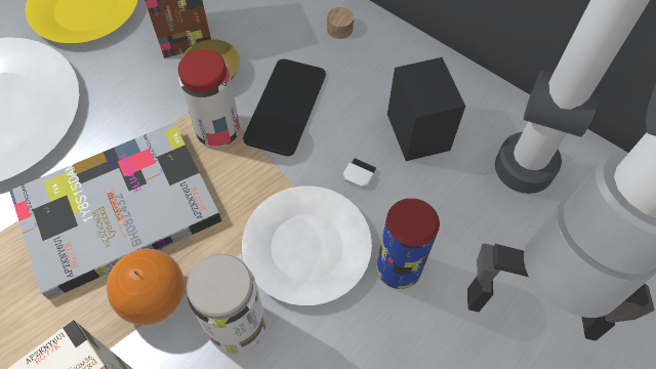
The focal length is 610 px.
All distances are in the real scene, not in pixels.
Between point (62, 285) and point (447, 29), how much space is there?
0.61 metres

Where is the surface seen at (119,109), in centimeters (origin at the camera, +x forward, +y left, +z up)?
(84.0, 28.9, 10.5)

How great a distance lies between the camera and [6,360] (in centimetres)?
67.2

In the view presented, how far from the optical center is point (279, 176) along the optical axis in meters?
0.79

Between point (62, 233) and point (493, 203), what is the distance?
529mm

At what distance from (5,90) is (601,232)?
0.80m

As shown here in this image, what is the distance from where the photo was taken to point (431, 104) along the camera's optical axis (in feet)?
2.39

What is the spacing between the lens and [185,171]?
2.512 ft

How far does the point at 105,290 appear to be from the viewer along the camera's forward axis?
2.339 ft

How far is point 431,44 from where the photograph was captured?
90.0 cm

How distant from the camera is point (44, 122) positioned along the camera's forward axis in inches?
32.29

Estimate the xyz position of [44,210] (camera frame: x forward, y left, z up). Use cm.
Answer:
(73.7, 34.6, -3.2)

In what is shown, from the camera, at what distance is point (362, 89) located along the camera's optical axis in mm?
860

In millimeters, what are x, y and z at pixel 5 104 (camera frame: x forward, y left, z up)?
(838, 449, 112)

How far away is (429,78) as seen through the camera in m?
0.75
